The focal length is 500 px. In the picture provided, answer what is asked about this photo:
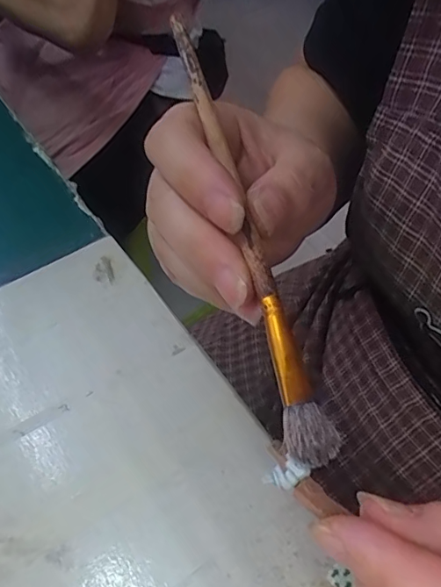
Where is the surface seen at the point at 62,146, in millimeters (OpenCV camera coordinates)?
(-221, -206, 707)

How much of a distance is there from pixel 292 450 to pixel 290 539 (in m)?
0.10

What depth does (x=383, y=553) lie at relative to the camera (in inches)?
4.65

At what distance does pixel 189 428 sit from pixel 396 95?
0.19 m

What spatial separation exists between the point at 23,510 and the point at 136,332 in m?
0.11

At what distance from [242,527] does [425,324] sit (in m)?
0.13

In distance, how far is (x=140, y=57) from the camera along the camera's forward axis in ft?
2.34

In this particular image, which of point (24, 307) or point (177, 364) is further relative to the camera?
point (24, 307)

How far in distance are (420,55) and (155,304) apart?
185 mm

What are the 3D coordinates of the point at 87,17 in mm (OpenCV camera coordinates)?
(-132, -273, 509)

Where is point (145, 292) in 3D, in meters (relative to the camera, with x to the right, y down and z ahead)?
(-0.047, 0.000, 0.312)

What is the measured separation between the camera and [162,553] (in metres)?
0.22

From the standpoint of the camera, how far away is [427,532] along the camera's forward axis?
0.13 m

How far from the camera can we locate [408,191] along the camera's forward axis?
250mm

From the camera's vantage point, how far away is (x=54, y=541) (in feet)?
0.72

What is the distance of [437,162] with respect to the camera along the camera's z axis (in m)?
0.24

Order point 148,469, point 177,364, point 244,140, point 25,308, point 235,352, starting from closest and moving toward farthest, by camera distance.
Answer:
point 244,140 → point 148,469 → point 177,364 → point 25,308 → point 235,352

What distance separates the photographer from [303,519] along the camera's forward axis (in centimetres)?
22.2

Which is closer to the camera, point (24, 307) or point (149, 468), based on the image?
point (149, 468)

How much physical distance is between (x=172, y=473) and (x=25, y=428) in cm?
8.3

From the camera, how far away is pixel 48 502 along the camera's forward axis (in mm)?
232

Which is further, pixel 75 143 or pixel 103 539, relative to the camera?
pixel 75 143

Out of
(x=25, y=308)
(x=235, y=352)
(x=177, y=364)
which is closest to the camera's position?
(x=177, y=364)
